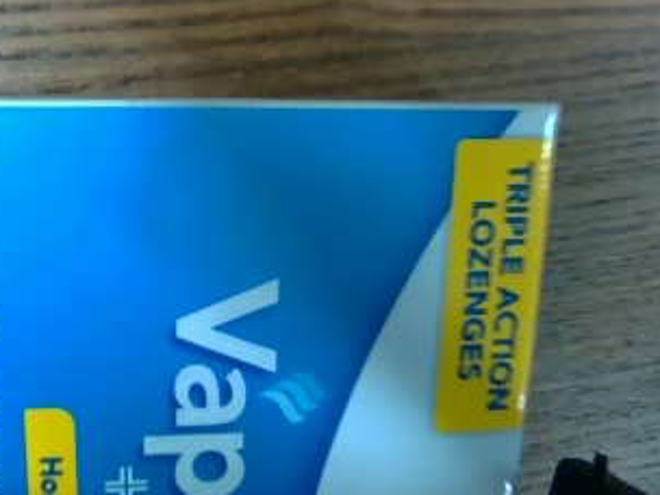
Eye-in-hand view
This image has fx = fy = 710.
The distance between the lens and the point at [276, 274] is 0.074 m.
The point at [185, 315] lies at roughly 0.072 m from the camera.
The estimated depth of the point at [585, 46] from the camera is 0.109 m.
